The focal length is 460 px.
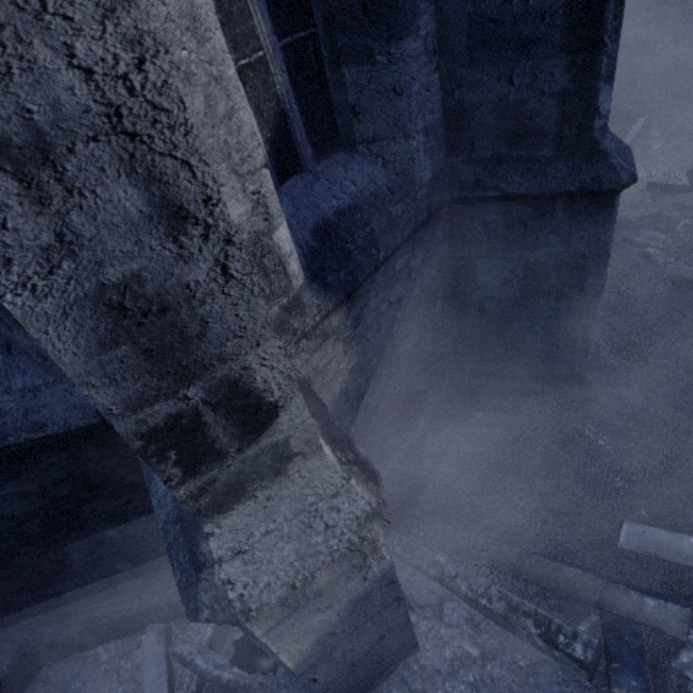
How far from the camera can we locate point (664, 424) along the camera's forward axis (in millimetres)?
4094

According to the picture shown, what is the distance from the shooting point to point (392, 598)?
7.31ft

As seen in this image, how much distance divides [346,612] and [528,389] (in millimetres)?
3235

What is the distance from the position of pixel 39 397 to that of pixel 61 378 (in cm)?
16

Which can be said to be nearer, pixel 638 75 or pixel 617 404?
pixel 617 404

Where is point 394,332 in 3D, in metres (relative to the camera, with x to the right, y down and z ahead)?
(0.38, -0.09, 3.57)

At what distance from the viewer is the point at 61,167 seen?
94 centimetres

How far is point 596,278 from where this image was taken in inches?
146

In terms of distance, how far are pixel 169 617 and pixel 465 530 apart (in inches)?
103

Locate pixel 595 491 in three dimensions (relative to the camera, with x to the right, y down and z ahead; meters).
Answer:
(2.00, 1.16, 3.45)

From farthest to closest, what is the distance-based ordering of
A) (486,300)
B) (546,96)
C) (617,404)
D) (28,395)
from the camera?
1. (617,404)
2. (486,300)
3. (546,96)
4. (28,395)

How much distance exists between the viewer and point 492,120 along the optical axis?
3391mm

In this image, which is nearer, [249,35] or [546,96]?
[249,35]

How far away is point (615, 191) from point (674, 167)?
6.62 metres

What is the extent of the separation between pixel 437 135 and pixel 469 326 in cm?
173

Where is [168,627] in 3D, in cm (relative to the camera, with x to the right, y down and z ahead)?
(-145, 232, 373)

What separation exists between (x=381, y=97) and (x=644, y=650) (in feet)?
12.7

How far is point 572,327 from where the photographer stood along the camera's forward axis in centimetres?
406

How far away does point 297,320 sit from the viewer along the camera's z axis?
276 cm

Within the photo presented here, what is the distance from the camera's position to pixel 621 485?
3420mm

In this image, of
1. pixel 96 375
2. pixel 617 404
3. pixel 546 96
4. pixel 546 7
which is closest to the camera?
pixel 96 375

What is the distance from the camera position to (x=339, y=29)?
9.77ft

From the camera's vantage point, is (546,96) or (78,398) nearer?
(78,398)
